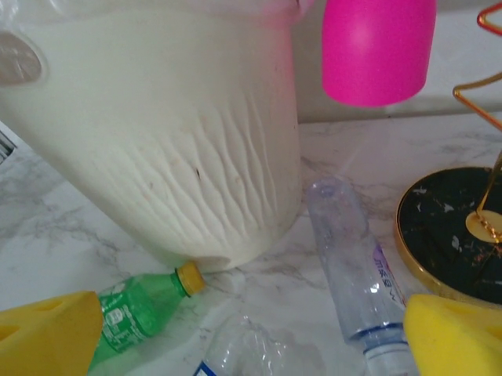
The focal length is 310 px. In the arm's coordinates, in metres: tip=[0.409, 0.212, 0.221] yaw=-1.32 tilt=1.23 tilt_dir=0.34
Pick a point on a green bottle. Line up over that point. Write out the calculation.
Green bottle: pixel (138, 305)
Spot straight below the gripper: below the picture
Offset right in the picture ≈ -0.141 m
Offset up in the picture ≈ 0.078 m
Picture right, in the arm's axes = (cos(yaw), sin(yaw)) = (cos(-1.32), sin(-1.32)) = (0.248, -0.969)
Picture up, in the arm's axes = (-sin(yaw), cos(yaw)) = (0.969, 0.248)
Move = offset right × picture right + offset up × picture up = -0.141 × (0.248, -0.969) + 0.078 × (0.969, 0.248) = (0.041, 0.156) m
Target = tip + move = (0.409, 0.212) + (0.041, 0.156) = (0.450, 0.368) m
Distance to move = √(0.041² + 0.156²) = 0.161 m
Already lined up (within 0.02 m)? 0.161 ≥ 0.02, so no
